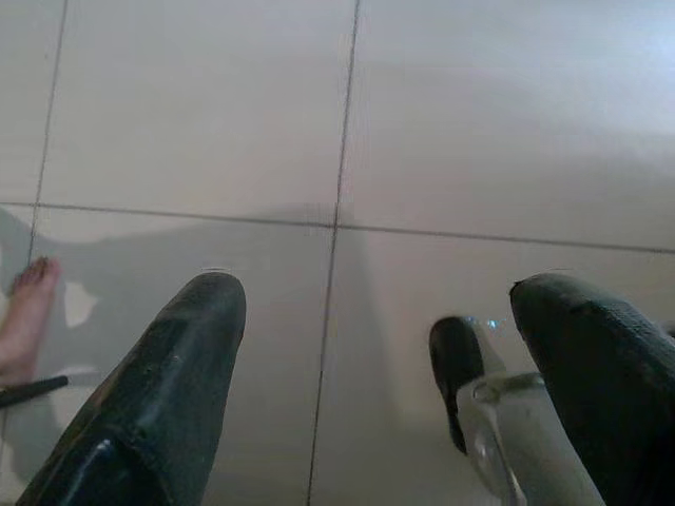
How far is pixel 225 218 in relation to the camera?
64.4 cm

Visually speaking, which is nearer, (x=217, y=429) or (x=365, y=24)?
(x=217, y=429)

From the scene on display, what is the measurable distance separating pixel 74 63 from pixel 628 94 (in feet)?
2.826

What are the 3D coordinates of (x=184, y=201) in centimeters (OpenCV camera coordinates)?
(-23.9, -7.8, 65.9)

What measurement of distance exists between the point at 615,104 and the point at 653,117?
51 millimetres

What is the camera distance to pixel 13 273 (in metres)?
0.689

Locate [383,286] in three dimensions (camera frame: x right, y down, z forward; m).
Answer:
(0.067, 0.050, 0.616)

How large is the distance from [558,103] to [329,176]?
337mm

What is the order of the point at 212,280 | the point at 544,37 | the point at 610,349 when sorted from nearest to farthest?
the point at 610,349 → the point at 212,280 → the point at 544,37

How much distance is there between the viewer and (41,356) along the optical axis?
0.677 m

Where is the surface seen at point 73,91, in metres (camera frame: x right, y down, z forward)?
(-0.445, -0.272, 0.708)

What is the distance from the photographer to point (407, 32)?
61.2cm

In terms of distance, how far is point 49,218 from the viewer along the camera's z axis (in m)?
0.698

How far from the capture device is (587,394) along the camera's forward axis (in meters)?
0.076

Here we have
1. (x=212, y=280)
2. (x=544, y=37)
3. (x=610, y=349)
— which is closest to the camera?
(x=610, y=349)

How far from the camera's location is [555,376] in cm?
8.7

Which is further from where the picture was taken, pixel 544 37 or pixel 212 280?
pixel 544 37

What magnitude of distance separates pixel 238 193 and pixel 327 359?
0.933 ft

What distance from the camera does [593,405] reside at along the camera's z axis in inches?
2.93

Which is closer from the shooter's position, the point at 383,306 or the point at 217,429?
the point at 217,429

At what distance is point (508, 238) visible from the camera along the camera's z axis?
0.602 m

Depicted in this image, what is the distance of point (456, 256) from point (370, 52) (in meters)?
0.326
